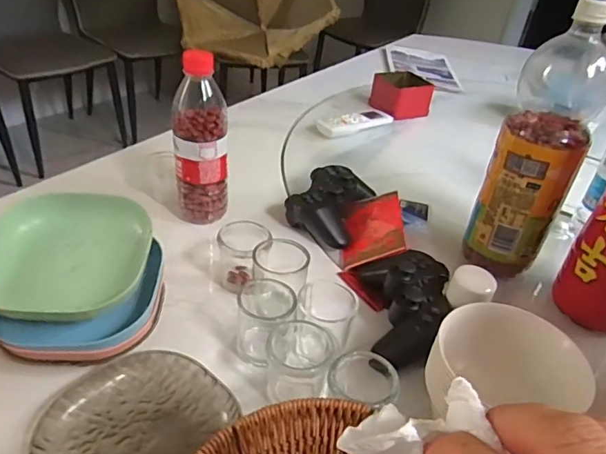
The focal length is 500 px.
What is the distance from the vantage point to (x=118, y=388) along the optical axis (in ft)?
1.364

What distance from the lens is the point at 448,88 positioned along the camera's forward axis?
1.170m

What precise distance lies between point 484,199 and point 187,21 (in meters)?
2.103

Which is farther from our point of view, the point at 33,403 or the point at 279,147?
the point at 279,147

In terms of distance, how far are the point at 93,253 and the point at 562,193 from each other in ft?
1.592

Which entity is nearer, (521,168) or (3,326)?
(3,326)

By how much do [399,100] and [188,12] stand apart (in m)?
1.714

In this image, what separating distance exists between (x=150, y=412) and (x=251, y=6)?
237.6 cm

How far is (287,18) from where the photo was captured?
2.563 metres

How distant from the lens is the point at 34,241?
47.0 cm

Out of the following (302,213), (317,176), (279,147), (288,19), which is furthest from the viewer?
(288,19)

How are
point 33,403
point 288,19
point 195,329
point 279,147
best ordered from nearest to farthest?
point 33,403 → point 195,329 → point 279,147 → point 288,19

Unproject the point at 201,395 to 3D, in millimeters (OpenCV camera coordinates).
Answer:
(-86, 143, 421)

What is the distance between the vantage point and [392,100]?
3.198 ft

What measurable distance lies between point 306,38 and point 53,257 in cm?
192.8

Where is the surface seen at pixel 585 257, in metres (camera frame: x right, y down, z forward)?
(0.292, 0.031, 0.512)

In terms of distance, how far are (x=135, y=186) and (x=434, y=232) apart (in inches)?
15.66

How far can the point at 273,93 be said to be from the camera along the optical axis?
101.7 centimetres

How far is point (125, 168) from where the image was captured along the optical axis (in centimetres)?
71.8

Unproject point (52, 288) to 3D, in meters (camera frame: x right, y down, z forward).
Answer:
(-0.229, 0.056, 0.454)

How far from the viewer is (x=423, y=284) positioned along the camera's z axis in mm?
506

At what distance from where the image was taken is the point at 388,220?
0.613 metres

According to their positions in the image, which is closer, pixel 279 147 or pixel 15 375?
pixel 15 375
